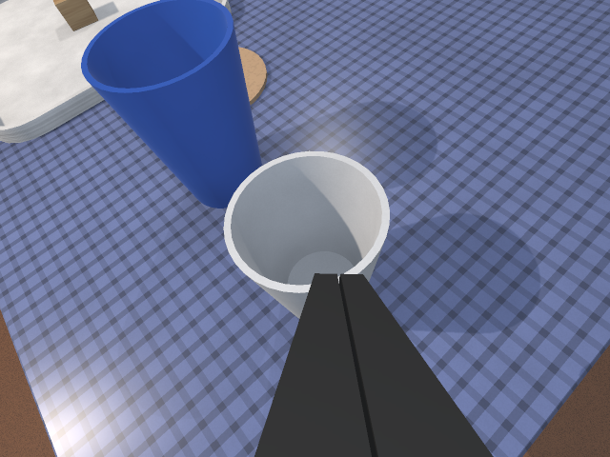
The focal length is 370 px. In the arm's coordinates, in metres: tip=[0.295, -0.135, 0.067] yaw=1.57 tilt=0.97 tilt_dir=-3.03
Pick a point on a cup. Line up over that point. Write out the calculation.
Cup: pixel (306, 223)
Where the gripper would land if it went straight down: (350, 370)
Error right in the image ≈ -0.019 m
Error up in the image ≈ 0.072 m
Image right, in the arm's axes = (cos(yaw), sin(yaw)) = (cos(1.57), sin(1.57)) = (0.001, 1.000)
Image up, in the arm's axes = (-sin(yaw), cos(yaw)) = (-1.000, 0.001)
Move = error right · image right + error up · image up = -0.019 · (0.001, 1.000) + 0.072 · (-1.000, 0.001) = (-0.072, -0.019) m
New position = tip + move = (0.295, -0.135) + (-0.072, -0.019) = (0.223, -0.154) m
Distance to move = √((-0.072)² + (-0.019)²) = 0.074 m
Lined up before the move (within 0.02 m)? 0.074 ≥ 0.02, so no
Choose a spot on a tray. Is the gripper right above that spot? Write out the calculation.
Tray: pixel (48, 65)
Where the gripper would land if it went straight down: (350, 370)
Error right in the image ≈ -0.294 m
Error up in the image ≈ 0.305 m
Image right, in the arm's axes = (cos(yaw), sin(yaw)) = (cos(1.57), sin(1.57)) = (0.001, 1.000)
Image up, in the arm's axes = (-sin(yaw), cos(yaw)) = (-1.000, 0.001)
Move = error right · image right + error up · image up = -0.294 · (0.001, 1.000) + 0.305 · (-1.000, 0.001) = (-0.305, -0.294) m
New position = tip + move = (0.295, -0.135) + (-0.305, -0.294) = (-0.010, -0.429) m
Distance to move = √((-0.305)² + (-0.294)²) = 0.424 m
Lined up (within 0.02 m)? 0.424 ≥ 0.02, so no
